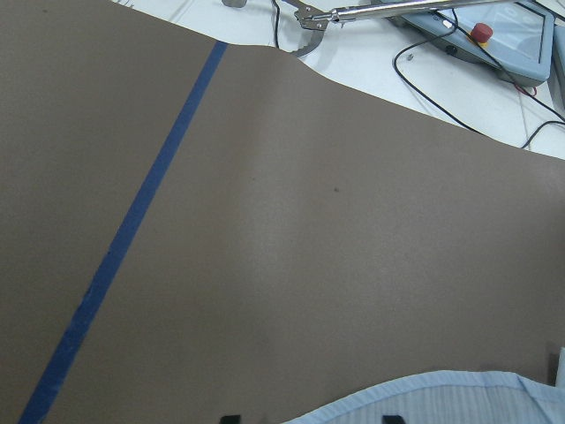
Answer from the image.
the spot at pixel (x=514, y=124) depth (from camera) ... 58.1 centimeters
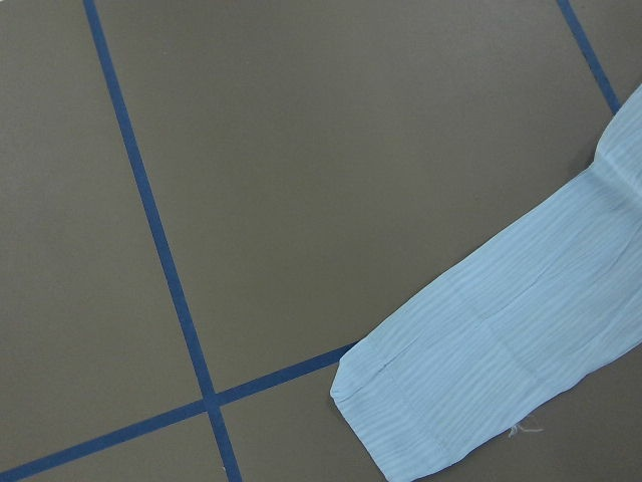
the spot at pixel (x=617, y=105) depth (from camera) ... 39.8 centimeters
